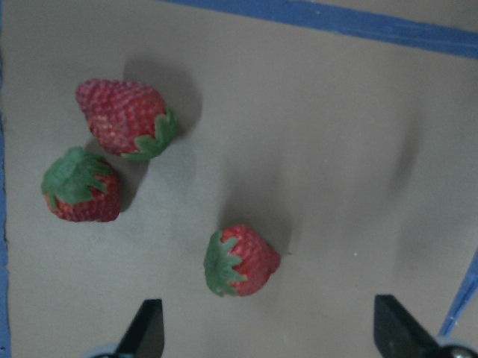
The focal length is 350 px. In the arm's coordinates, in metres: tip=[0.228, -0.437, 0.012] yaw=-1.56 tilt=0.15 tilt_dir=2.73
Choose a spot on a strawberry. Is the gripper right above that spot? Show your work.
Strawberry: at (241, 261)
Going straight down, the gripper lands at: (266, 282)
Gap right in the image ≈ -0.010 m
Gap up in the image ≈ 0.026 m
Image right, in the arm's axes = (cos(yaw), sin(yaw)) = (cos(-1.56), sin(-1.56)) = (0.011, -1.000)
Image up, in the arm's axes = (-sin(yaw), cos(yaw)) = (1.000, 0.011)
Move = gap right * image right + gap up * image up = -0.010 * (0.011, -1.000) + 0.026 * (1.000, 0.011) = (0.026, 0.010) m
Target = tip + move = (0.228, -0.437) + (0.026, 0.010) = (0.254, -0.427) m
Distance to move = sqrt(0.026^2 + 0.010^2) = 0.028 m
Lined up (within 0.02 m)? 0.028 >= 0.02, so no
